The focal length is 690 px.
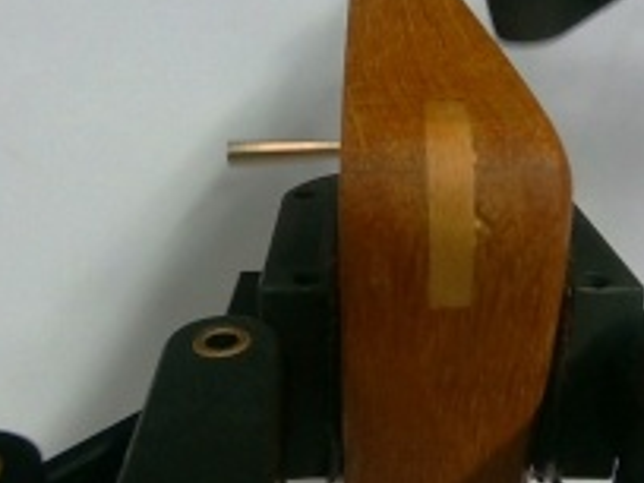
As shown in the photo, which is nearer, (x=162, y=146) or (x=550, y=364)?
(x=550, y=364)

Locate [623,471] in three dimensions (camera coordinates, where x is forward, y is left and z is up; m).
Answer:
(0.079, -0.035, -0.027)

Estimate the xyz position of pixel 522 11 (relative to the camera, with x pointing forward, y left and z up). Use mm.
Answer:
(131, -40, 46)

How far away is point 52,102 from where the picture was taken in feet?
0.961

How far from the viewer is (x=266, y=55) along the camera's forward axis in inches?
12.48

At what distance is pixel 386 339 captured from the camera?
7.3 centimetres

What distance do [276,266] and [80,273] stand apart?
18.6 cm

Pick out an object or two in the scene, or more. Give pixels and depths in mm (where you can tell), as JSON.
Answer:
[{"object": "thin wooden peg", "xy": [282, 153]}, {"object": "orange-brown rail", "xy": [456, 197], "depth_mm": 66}]

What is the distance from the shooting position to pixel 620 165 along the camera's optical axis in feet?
0.974

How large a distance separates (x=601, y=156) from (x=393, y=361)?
0.851 ft

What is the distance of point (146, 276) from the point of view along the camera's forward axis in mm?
254

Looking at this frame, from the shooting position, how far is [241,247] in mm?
263

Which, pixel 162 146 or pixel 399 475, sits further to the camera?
pixel 162 146

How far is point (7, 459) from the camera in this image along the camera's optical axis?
64mm

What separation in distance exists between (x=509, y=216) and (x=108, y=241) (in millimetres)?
217

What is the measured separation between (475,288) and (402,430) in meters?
0.020

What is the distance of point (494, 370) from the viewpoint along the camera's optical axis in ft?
0.243
